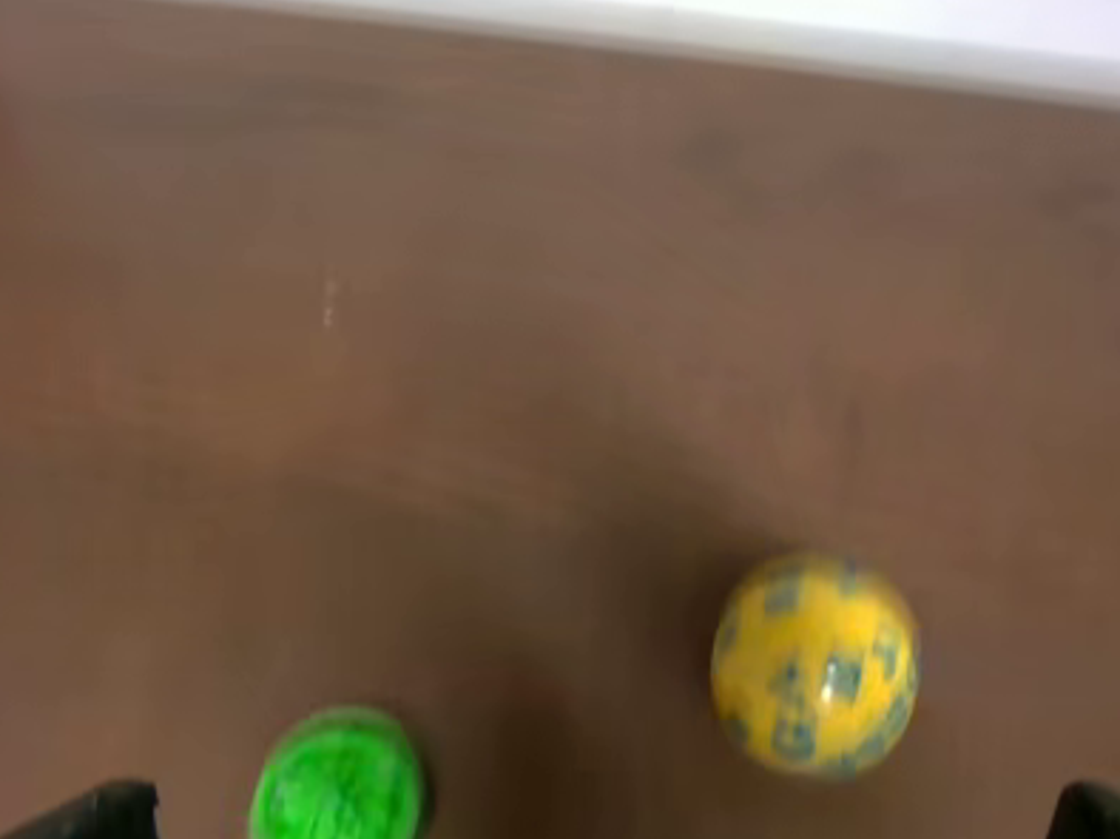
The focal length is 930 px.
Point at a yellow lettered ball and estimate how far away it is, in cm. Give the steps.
Pixel: (814, 669)
Edge pixels: (814, 556), (814, 775)
Apparent span = 775 − 556 = 219 px
Real span ≈ 6.8 cm
Depth = focal length × real span ÷ apparent span = 930 × 6.8 ÷ 219 = 28.9 cm
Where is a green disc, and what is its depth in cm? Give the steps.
Pixel: (339, 792)
Edge pixels: (254, 807), (422, 807)
Apparent span = 422 − 254 = 168 px
Real span ≈ 5.1 cm
Depth = focal length × real span ÷ apparent span = 930 × 5.1 ÷ 168 = 28.2 cm
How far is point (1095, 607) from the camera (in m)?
0.35
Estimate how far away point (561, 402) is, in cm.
40.2
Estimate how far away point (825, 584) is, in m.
0.29
